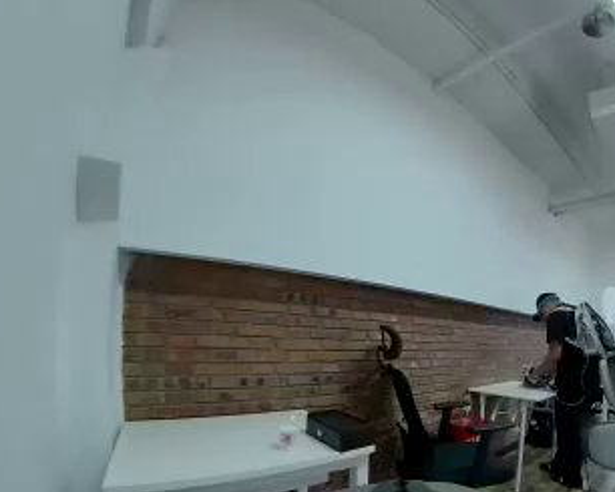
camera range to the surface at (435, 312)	1.92 m.
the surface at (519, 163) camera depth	2.76 m.
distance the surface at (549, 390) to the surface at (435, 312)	1.11 m.
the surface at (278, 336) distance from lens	1.43 m.
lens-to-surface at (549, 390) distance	1.58 m.
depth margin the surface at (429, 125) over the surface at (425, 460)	1.03 m.
